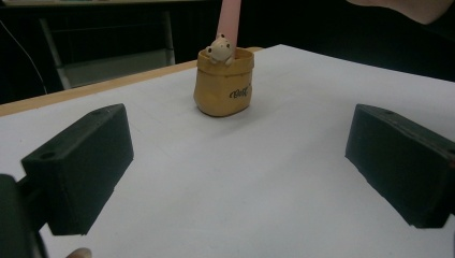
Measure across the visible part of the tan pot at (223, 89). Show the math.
True size: about 7.3 cm
Edge pixels: (197, 80), (250, 84)
Size in the image = sqrt((250 - 197)^2 + (84 - 80)^2) = 53 px
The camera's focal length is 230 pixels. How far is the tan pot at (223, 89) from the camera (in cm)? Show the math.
Distance = focal length * true size / size in the image = 230 * 7.3 / 53 = 31.7 cm
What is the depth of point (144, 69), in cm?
181.8
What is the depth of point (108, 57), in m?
1.624
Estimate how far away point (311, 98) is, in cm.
38.9
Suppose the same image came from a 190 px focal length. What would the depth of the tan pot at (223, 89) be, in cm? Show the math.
Distance = focal length * true size / size in the image = 190 * 7.3 / 53 = 26.2 cm
